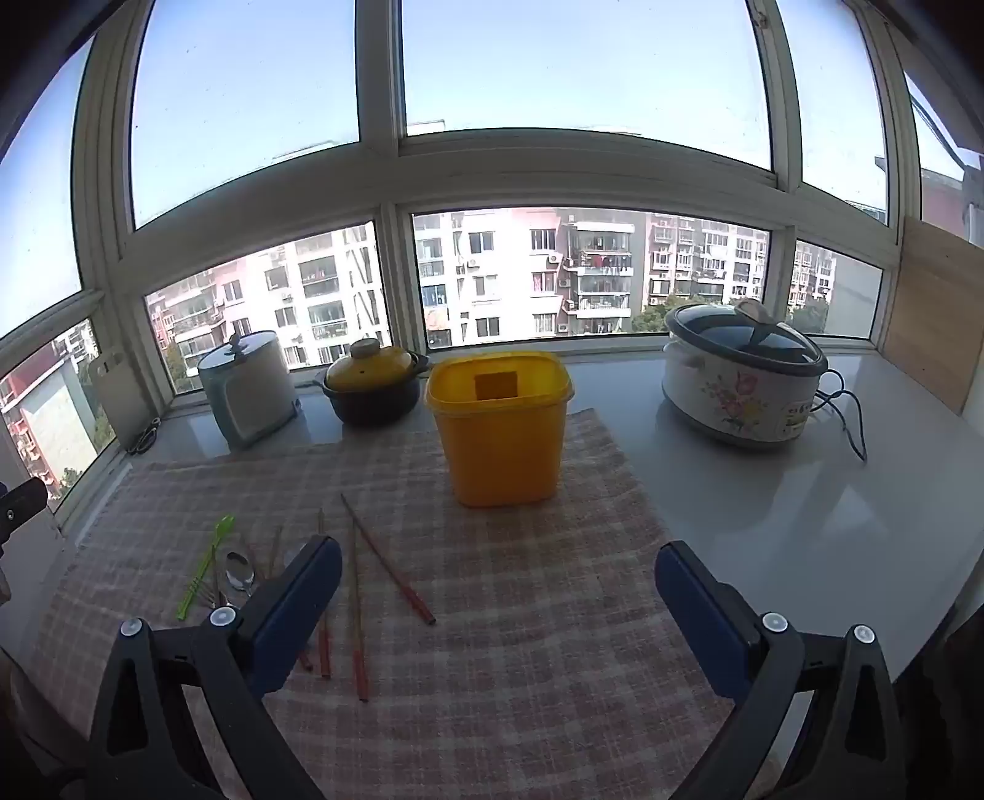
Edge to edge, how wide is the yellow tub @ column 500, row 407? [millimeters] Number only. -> 121
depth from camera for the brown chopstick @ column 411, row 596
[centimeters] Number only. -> 32.3
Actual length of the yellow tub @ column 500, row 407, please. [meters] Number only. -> 0.171
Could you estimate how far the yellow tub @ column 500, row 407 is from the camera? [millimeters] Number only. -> 332
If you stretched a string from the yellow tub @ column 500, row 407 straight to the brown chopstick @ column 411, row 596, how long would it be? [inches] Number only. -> 7.6
